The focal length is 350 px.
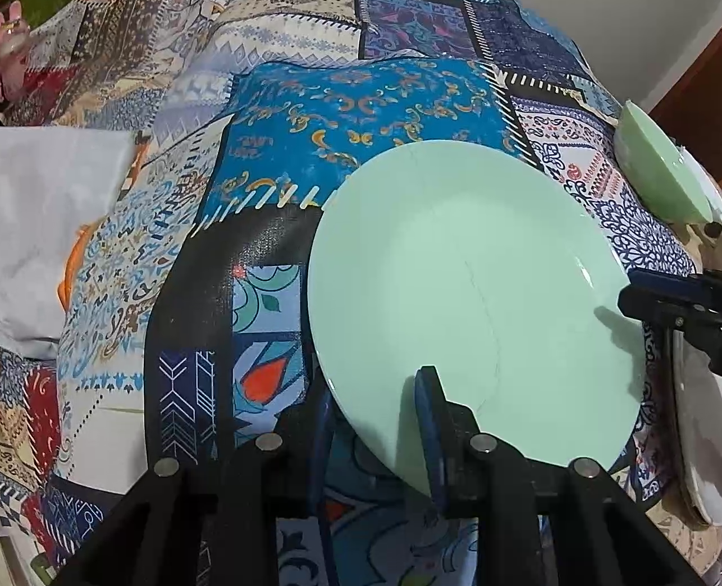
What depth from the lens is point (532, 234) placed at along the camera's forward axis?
167mm

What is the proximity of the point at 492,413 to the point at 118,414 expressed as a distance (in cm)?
15.2

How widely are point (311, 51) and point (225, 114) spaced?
6.64 inches

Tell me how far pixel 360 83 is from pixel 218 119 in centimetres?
11.8

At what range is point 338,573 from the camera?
0.303 feet

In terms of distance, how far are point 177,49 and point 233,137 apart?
47.5 cm

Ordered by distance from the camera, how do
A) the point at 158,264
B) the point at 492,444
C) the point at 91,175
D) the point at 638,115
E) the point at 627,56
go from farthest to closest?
1. the point at 627,56
2. the point at 91,175
3. the point at 638,115
4. the point at 158,264
5. the point at 492,444

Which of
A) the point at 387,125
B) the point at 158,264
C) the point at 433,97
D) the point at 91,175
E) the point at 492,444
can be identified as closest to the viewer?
the point at 492,444

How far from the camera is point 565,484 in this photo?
2.49 inches

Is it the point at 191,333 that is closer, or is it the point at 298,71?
the point at 191,333

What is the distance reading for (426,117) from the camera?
0.200 m

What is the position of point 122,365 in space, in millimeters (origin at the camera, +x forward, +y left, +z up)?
(116, 99, -30)

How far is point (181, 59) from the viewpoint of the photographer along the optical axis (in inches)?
16.82

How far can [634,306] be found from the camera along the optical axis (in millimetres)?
142

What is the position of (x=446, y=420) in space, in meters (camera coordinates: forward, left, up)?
(0.088, -0.023, -0.035)

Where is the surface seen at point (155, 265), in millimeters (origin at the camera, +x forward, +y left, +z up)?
(156, 107, 14)

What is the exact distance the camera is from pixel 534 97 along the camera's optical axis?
244 millimetres

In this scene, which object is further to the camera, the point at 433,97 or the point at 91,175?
the point at 91,175

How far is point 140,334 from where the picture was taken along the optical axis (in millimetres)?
122

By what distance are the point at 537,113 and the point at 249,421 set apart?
0.987ft

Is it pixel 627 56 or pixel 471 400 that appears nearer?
pixel 471 400

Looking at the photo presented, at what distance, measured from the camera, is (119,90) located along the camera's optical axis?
0.362m

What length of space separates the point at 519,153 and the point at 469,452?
212 millimetres
